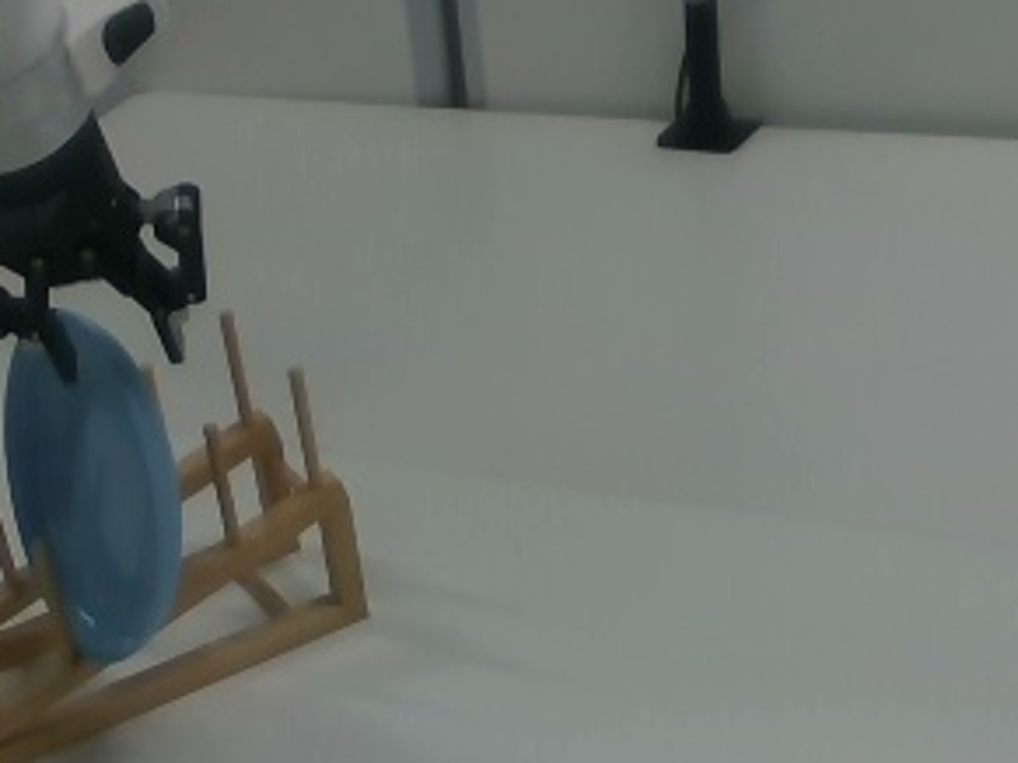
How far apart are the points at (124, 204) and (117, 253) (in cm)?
3.0
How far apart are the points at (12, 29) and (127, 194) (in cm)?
14.0
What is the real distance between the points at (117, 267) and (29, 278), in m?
0.044
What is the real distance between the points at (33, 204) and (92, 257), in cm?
5.9
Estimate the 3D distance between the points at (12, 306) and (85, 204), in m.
0.112
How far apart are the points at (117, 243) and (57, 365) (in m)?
0.097
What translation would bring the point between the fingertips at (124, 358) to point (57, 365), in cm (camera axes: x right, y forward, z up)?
-3.3, -1.5, -0.5
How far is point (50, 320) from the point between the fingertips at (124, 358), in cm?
4.6
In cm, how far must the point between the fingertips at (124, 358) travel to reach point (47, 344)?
4.6
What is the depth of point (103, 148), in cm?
100.8
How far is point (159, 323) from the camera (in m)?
1.094
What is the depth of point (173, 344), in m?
1.108
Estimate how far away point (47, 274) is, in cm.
104.9
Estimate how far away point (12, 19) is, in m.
0.912
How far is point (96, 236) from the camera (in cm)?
104.1
